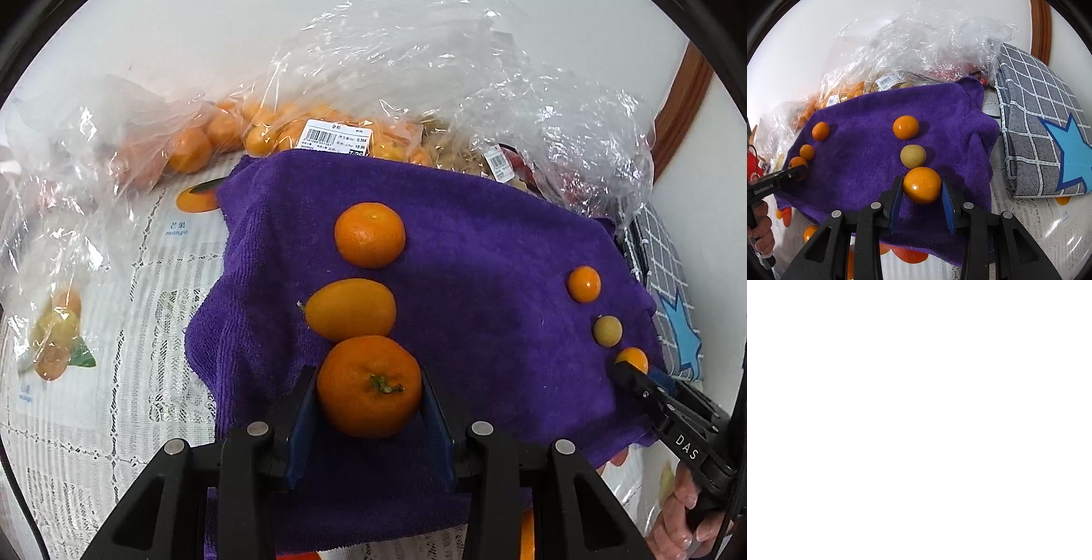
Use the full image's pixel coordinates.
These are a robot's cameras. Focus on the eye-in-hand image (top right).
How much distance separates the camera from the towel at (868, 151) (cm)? 17.6 centimeters from the camera.
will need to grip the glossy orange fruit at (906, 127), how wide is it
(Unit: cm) Somewhere near 3.3 centimeters.
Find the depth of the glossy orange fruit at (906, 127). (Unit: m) It's roughly 0.159 meters from the lens.
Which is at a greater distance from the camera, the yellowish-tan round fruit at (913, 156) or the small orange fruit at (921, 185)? The yellowish-tan round fruit is further away.
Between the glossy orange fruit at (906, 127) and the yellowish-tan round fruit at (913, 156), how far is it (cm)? It's about 4.3 centimeters.
